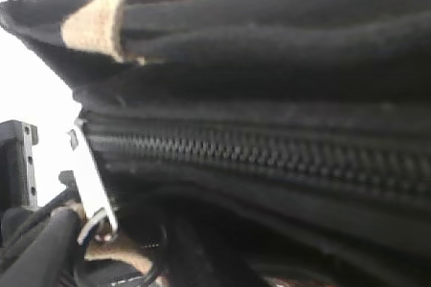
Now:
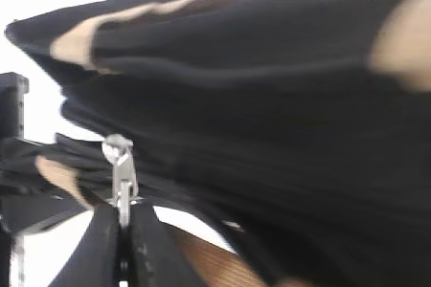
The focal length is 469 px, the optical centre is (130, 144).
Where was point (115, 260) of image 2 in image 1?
on the gripper
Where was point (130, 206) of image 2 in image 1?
moved
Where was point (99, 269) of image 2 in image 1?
on the gripper
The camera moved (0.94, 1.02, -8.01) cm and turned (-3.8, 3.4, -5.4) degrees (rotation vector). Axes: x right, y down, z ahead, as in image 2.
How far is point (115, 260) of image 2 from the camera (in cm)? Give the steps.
Same point in image 1: it moves with the camera, so can't triangulate
Estimated depth ≈ 9.3 cm
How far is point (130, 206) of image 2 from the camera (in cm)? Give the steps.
Same point in image 1: it moved, so can't triangulate
Estimated depth ≈ 11.5 cm
